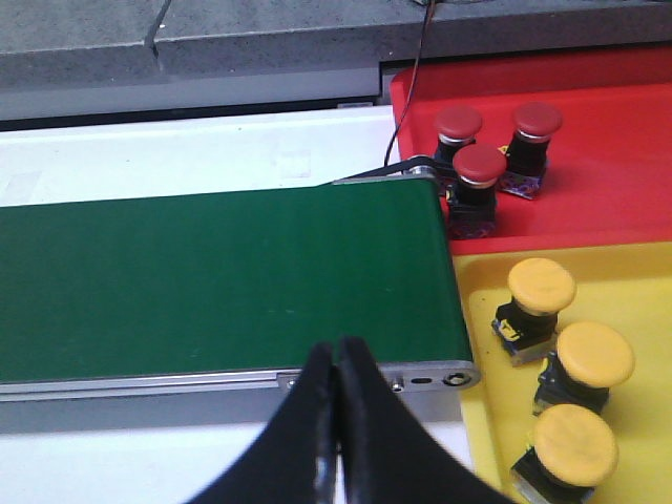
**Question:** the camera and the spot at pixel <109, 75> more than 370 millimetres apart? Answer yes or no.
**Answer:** yes

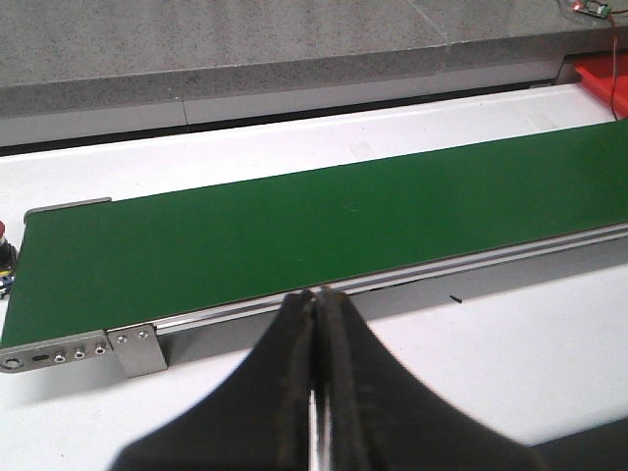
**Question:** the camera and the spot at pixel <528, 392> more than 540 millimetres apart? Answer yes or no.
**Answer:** no

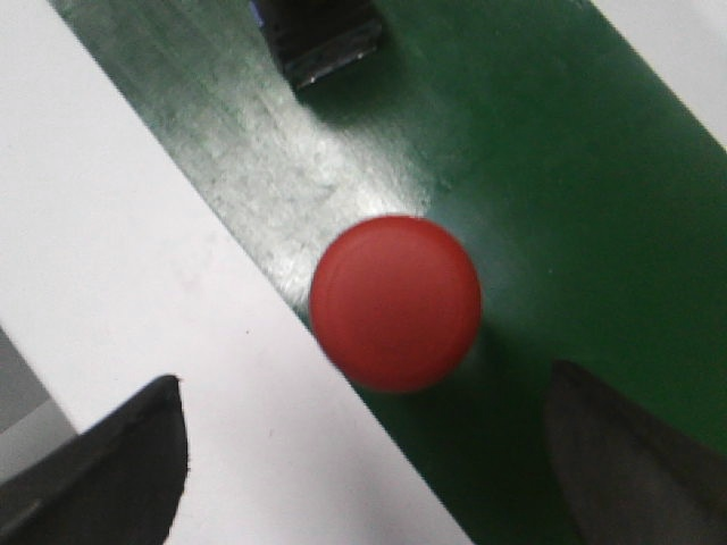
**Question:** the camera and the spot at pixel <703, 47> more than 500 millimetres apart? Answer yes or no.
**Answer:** no

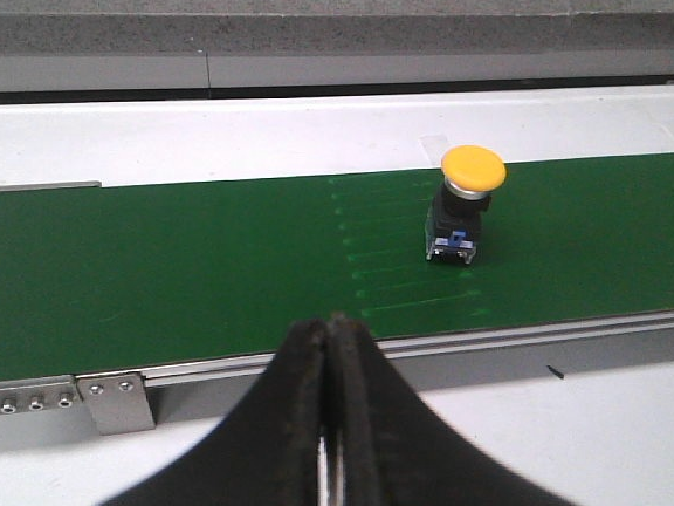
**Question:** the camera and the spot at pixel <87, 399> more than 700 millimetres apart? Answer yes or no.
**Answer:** no

